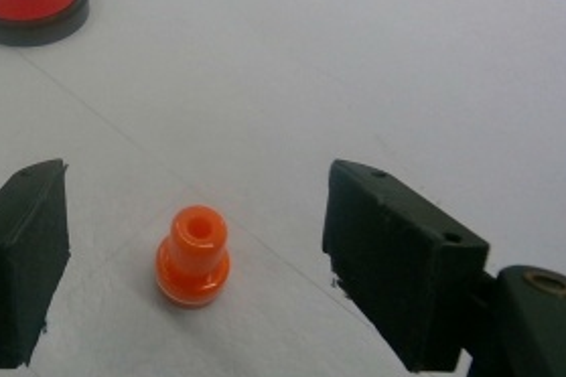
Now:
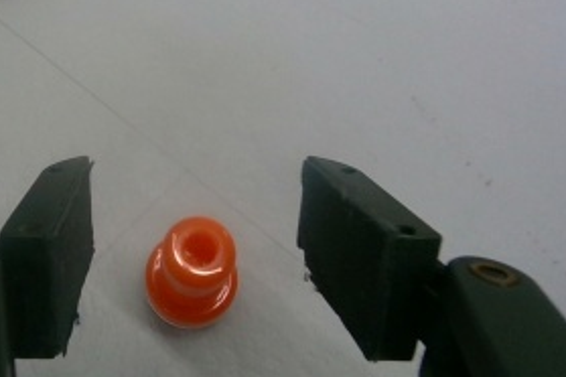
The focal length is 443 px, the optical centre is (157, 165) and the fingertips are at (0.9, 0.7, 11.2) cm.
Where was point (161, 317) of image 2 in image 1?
[168, 295]
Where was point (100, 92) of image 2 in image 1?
[119, 125]
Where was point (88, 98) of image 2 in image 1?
[109, 129]
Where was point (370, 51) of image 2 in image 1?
[341, 100]
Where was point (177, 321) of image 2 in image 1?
[182, 296]
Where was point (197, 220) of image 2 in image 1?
[196, 208]
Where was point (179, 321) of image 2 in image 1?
[183, 296]
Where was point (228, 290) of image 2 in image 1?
[222, 272]
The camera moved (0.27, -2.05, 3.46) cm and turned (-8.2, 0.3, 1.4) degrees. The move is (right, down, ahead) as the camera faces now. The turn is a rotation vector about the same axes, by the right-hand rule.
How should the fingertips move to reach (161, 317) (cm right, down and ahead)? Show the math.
In image 1: (168, 295)
Lens distortion: small
Without the rotation = (168, 295) rotated by (8.2, -0.3, -1.4) degrees = (168, 228)
Shift in y = 228 - 317 = -89 px
Pixels from centre = 228 - 165 = 63 px
Depth = (focal length · move down - pixels from centre · move ahead) / shift = (443 · (-2.05) - 63 · 3.46) / (-89) = (-908.15 - 217.98) / (-89) = -1126.13 / (-89) = 12.7 cm
Right of the camera = (x - centre x) · depth / focal length = (161 - 157) · 12.7 / 443 = 0.1 cm
Down from the camera = (y - centre y) · depth / focal length = (317 - 165) · 12.7 / 443 = 4.4 cm
Offset = (right, down, depth) - fingertips = (0.1, 4.4, 12.7) - (0.9, 0.7, 11.2) = (-0.8, 3.7, 1.5) cm
Is that point where the fingertips would close? no
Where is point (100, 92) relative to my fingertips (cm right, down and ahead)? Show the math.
In image 1: (119, 125)
Lens distortion: small
Without the rotation = (119, 125) rotated by (8.2, -0.3, -1.4) degrees = (114, 61)
Shift in y = 61 - 92 = -31 px
Pixels from centre = 61 - 165 = -104 px
Depth = (focal length · move down - pixels from centre · move ahead) / shift = (443 · (-2.05) - (-104) · 3.46) / (-31) = (-908.15 - (-359.84)) / (-31) = -548.31 / (-31) = 17.7 cm
Right of the camera = (x - centre x) · depth / focal length = (100 - 157) · 17.7 / 443 = -2.3 cm
Down from the camera = (y - centre y) · depth / focal length = (92 - 165) · 17.7 / 443 = -2.9 cm
Offset = (right, down, depth) - fingertips = (-2.3, -2.9, 17.7) - (0.9, 0.7, 11.2) = (-3.2, -3.6, 6.5) cm
Is that point where the fingertips would close? no
